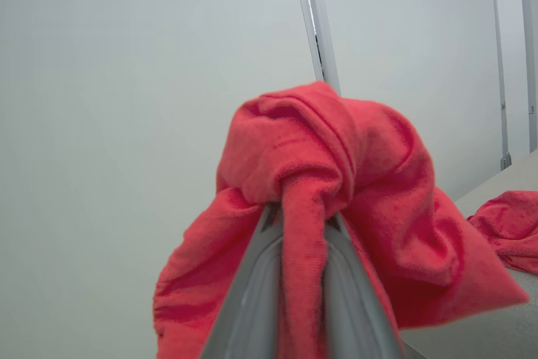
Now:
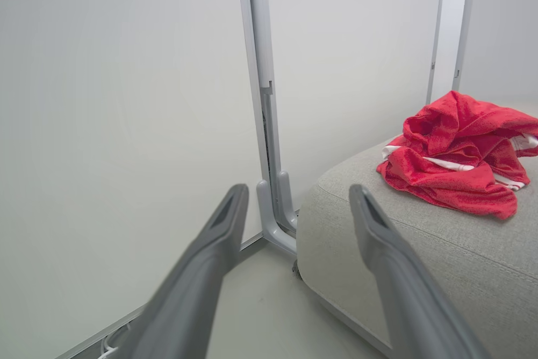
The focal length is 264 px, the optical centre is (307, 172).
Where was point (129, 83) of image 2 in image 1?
hidden
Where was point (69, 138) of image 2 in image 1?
hidden
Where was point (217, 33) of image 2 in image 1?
hidden
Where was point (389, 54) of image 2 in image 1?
[454, 107]
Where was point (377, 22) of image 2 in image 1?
[437, 84]
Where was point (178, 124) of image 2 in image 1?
hidden
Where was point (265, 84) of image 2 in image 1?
hidden
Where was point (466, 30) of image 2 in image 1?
[533, 71]
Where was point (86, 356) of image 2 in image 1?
out of view
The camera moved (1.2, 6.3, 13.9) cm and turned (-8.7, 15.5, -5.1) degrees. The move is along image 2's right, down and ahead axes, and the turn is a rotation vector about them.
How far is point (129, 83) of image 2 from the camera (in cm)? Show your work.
Match in image 1: hidden, so can't triangulate
Depth ≈ 45.8 cm
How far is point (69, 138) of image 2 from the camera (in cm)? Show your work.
Match in image 1: hidden, so can't triangulate
Depth ≈ 41.5 cm
